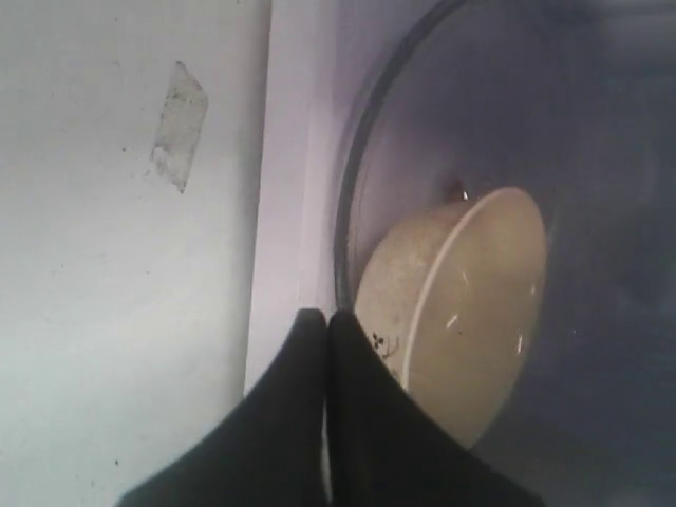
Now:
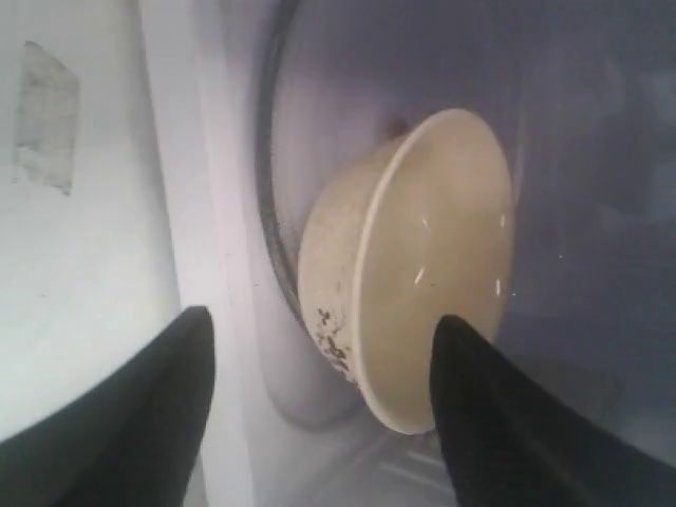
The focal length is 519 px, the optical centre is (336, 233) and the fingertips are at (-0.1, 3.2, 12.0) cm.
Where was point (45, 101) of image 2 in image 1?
[181, 113]
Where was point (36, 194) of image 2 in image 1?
[159, 188]
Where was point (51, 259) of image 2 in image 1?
[158, 243]
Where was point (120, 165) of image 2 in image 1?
[225, 175]
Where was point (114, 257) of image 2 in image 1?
[204, 251]
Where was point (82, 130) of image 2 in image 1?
[203, 141]
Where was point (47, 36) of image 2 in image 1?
[193, 59]
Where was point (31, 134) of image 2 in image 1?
[166, 138]
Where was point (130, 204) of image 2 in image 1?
[225, 209]
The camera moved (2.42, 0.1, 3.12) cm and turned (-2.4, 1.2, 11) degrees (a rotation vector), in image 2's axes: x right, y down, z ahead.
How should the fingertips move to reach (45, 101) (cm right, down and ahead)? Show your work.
Same point in image 1: (181, 113)
Lens distortion: small
Corrected for the turn = (181, 113) rotated by (2.4, -1.2, -11) degrees = (145, 123)
Disparity in x = 145 - 45 = 100 px
Pixels from centre = 145 - 336 = -191 px
Depth = (focal length * move right - pixels from centre * move ahead) / disparity = (519 * 2.42 - (-191) * 3.12) / 100 = (1255.98 - (-595.92)) / 100 = 1851.9 / 100 = 18.5 cm
Right of the camera ≈ -10.2 cm
Down from the camera ≈ -4.6 cm
Offset = (right, down, depth) - fingertips = (-10.2, -4.6, 18.5) - (-0.1, 3.2, 12.0) = (-10.1, -7.8, 6.5) cm
Between the fingers? no
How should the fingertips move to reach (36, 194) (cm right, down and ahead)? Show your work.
Same point in image 1: (159, 188)
Lens distortion: small
Corrected for the turn = (159, 188) rotated by (2.4, -1.2, -11) degrees = (139, 202)
Disparity in x = 139 - 36 = 103 px
Pixels from centre = 139 - 336 = -197 px
Depth = (focal length * move right - pixels from centre * move ahead) / disparity = (519 * 2.42 - (-197) * 3.12) / 103 = (1255.98 - (-614.64)) / 103 = 1870.62 / 103 = 18.2 cm
Right of the camera ≈ -10.3 cm
Down from the camera ≈ -1.3 cm
Offset = (right, down, depth) - fingertips = (-10.3, -1.3, 18.2) - (-0.1, 3.2, 12.0) = (-10.2, -4.5, 6.2) cm
Between the fingers? no
